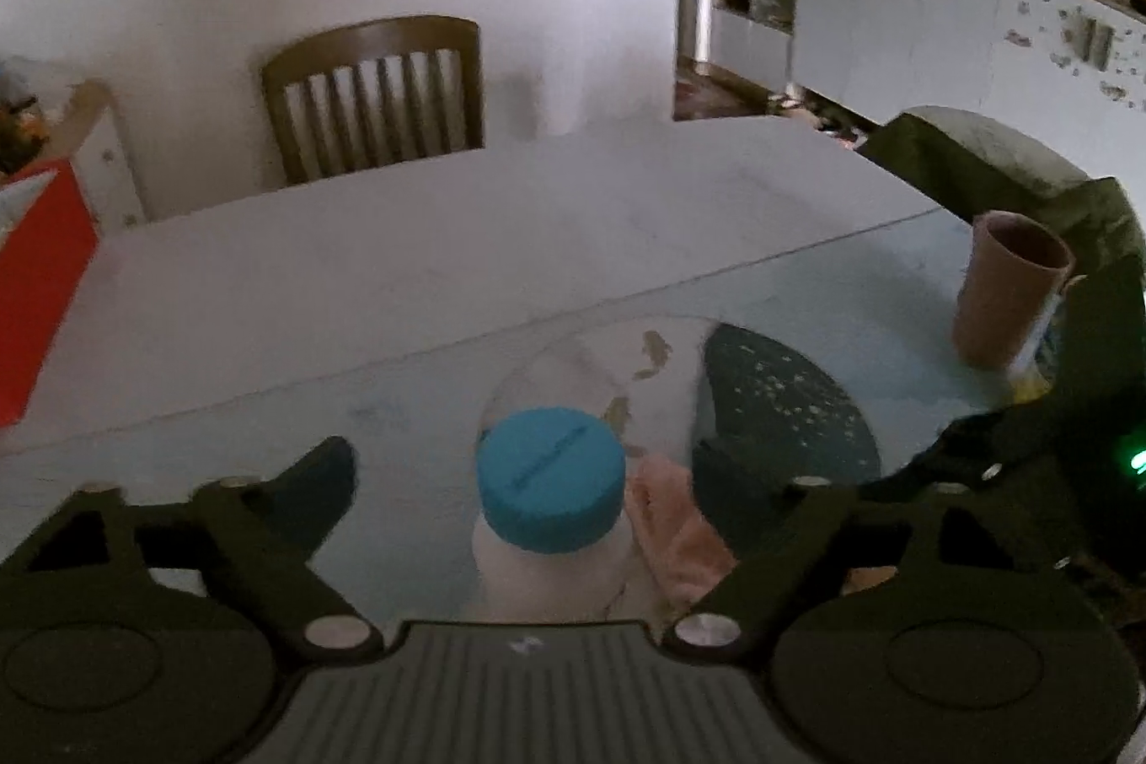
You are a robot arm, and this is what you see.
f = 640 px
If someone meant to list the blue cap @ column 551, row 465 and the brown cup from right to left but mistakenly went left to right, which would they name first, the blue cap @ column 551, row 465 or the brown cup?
The blue cap
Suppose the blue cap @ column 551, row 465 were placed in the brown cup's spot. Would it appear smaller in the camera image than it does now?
Yes
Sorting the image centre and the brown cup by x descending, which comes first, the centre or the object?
The object
